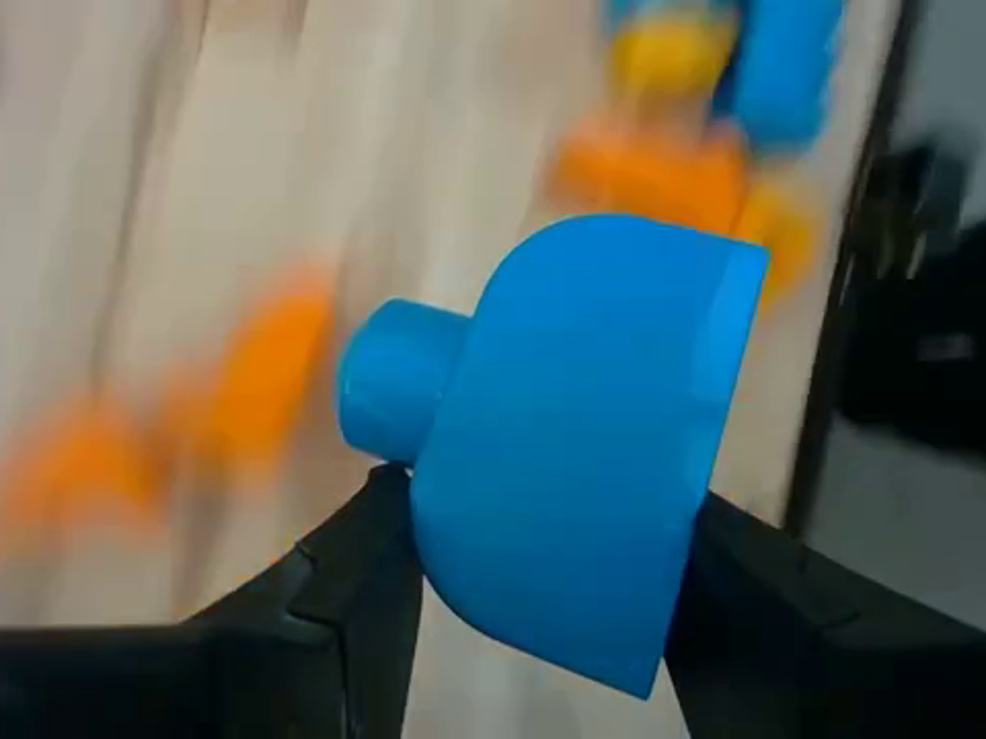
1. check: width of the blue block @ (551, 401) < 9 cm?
yes
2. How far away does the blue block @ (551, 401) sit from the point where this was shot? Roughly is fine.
That's 9 cm.
